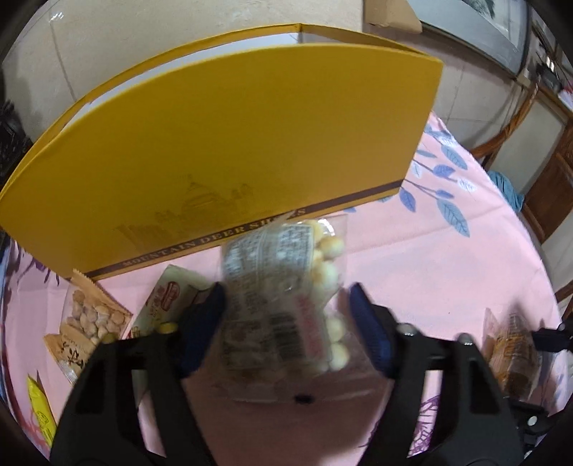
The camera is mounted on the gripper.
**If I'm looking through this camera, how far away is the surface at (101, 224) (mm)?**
96 mm

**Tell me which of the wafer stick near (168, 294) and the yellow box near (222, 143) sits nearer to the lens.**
the yellow box

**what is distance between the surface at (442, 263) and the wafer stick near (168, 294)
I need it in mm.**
192 mm

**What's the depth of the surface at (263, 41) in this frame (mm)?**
207 mm

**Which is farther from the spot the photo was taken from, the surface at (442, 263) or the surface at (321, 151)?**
the surface at (442, 263)

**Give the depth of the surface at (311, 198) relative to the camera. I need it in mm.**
142 mm

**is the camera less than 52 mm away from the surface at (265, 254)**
no

